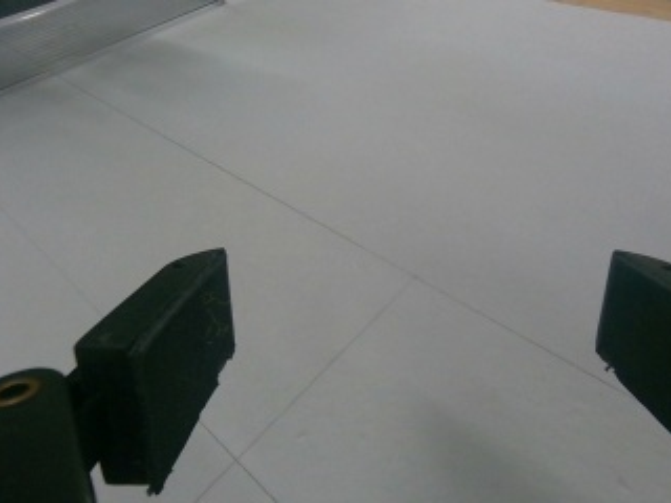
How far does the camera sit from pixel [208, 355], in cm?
8.8
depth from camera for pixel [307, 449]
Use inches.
5.7
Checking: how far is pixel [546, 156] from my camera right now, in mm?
224
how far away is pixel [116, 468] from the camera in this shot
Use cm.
7.1
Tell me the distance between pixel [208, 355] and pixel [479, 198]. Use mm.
160
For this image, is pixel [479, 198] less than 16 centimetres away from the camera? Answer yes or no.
No.
